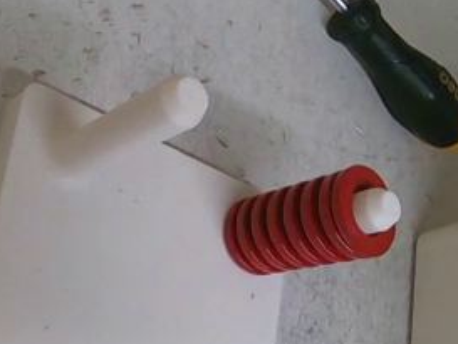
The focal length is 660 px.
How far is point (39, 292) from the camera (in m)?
0.194
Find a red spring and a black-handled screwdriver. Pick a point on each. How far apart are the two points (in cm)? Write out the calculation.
Red spring: at (306, 222), depth: about 20.9 cm
Black-handled screwdriver: at (376, 26), depth: about 30.4 cm
Offset across the image: about 11.5 cm
Depth offset = 30.4 - 20.9 = 9.5 cm
Straight-line distance = sqrt(offset across the image^2 + depth offset^2) = sqrt(11.5^2 + 9.5^2) = 14.9 cm
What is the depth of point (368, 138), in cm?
32.4
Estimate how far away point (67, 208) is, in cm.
20.3
